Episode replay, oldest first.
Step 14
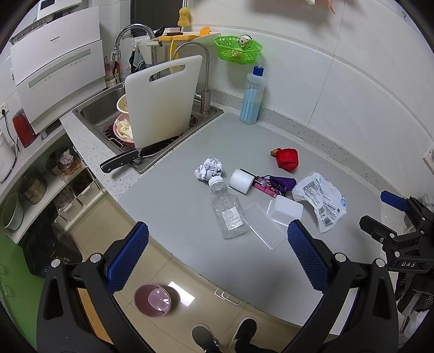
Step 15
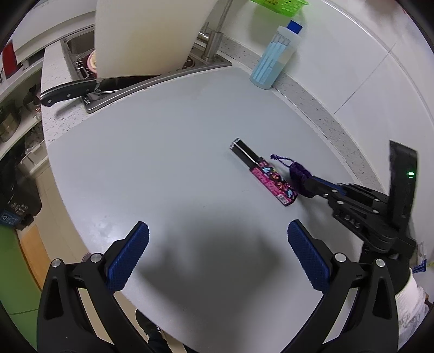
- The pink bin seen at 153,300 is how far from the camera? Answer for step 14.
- 74 centimeters.
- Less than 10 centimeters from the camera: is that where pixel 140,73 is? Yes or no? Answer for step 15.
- No.
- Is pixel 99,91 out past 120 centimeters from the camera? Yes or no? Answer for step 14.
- No.
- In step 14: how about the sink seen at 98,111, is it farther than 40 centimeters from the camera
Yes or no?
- Yes.
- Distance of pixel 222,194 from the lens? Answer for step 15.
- 22 centimeters.
